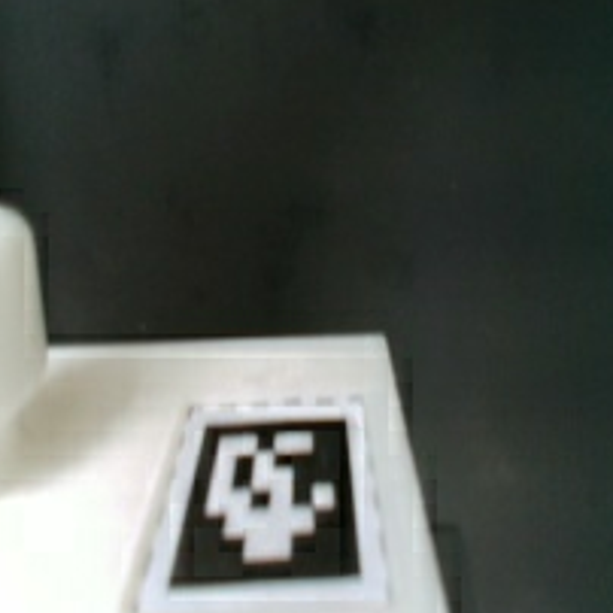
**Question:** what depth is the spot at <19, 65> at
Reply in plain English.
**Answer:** 0.125 m or so.

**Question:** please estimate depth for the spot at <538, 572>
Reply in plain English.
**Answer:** It's roughly 0.146 m from the lens.

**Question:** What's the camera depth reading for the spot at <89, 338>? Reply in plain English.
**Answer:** Roughly 0.137 m.

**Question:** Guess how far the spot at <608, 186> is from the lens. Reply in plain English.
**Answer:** It's roughly 0.126 m from the lens.

